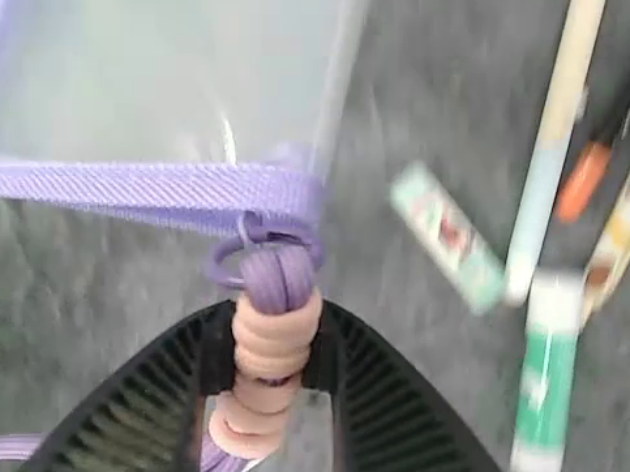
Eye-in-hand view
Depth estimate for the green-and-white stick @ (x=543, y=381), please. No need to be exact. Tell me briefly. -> It's about 24 cm away.
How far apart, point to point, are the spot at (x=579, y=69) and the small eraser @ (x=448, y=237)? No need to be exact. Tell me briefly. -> 9 cm or so.
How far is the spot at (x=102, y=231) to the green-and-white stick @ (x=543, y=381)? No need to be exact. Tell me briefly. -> The distance is about 20 cm.
